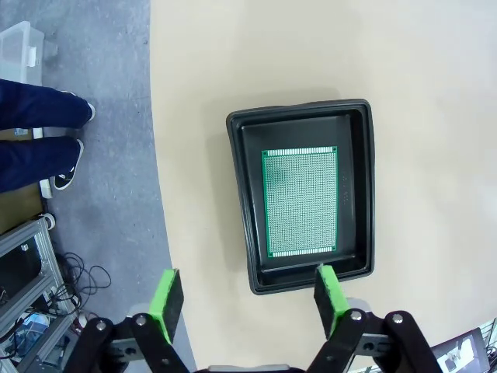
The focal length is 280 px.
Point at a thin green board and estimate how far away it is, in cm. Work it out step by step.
Location: (300, 176)
Opposite edges: (265, 204), (337, 200)
Size in pixels = √((337 − 265)² + (204 − 200)²) = 72 px
Actual size ≈ 7.9 cm
Distance from the camera = focal length × actual size / size in pixels = 280 × 7.9 / 72 = 30.7 cm
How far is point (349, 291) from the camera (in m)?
0.328
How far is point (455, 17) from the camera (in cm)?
24.0
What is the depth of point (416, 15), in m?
0.244
